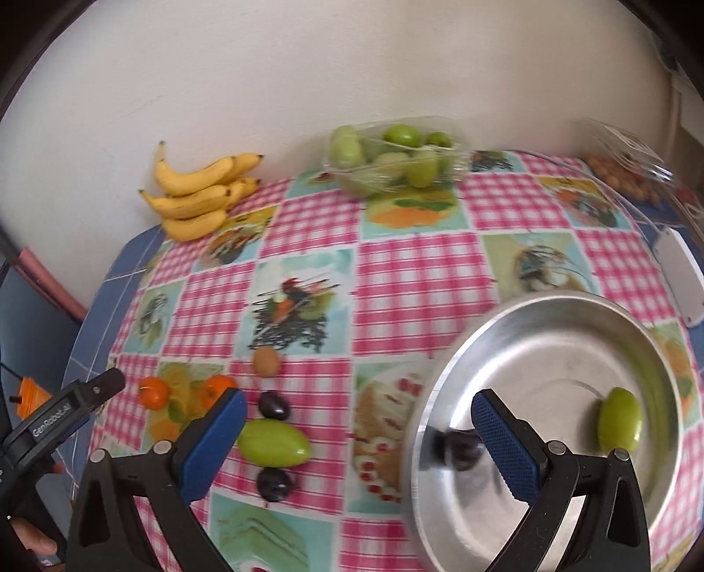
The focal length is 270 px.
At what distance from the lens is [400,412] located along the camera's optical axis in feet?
0.602

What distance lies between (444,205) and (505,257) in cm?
9.8

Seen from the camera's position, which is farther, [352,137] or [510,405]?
[352,137]

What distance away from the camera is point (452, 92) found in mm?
285

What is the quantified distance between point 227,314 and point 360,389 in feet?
0.570

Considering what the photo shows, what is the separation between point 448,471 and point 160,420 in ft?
0.948

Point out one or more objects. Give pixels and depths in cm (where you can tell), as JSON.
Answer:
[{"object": "green plum", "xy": [619, 419]}, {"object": "steel bowl", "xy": [528, 326], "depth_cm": 17.4}, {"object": "blurred dark plum", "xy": [458, 445], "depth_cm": 14.3}, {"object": "brown fruit", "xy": [266, 362], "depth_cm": 21.0}]

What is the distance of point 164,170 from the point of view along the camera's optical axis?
332 millimetres

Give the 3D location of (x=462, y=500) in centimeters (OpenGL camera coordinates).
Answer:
(7.0, -12.6, -13.7)

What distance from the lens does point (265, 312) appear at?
10.42 inches

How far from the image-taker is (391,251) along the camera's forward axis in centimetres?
26.5

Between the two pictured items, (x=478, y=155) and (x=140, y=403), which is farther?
(x=478, y=155)

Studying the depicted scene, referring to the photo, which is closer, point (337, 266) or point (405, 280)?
point (405, 280)

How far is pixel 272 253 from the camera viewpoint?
12.11 inches

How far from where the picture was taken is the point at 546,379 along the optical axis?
0.164m

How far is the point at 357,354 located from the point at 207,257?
0.277 m

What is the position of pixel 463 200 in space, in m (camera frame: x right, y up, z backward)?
(0.126, 0.129, -0.282)

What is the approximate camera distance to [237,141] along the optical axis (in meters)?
0.363
